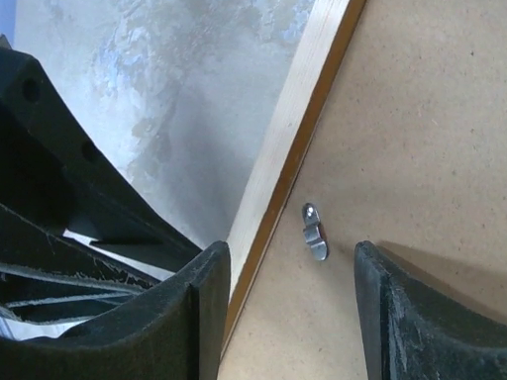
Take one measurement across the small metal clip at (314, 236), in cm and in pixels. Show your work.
Physical span ≈ 2.3 cm
Opposite edges: (306, 204), (321, 260)
Span in the image = √((321 − 306)² + (260 − 204)²) = 58 px
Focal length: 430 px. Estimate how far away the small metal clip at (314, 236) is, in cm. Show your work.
Depth = focal length × physical span / span in the image = 430 × 2.3 / 58 = 17.1 cm
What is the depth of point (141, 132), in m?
0.270
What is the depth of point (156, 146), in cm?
25.9
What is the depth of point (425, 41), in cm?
14.0
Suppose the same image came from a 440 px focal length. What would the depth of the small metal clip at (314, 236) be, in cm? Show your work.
Depth = focal length × physical span / span in the image = 440 × 2.3 / 58 = 17.4 cm
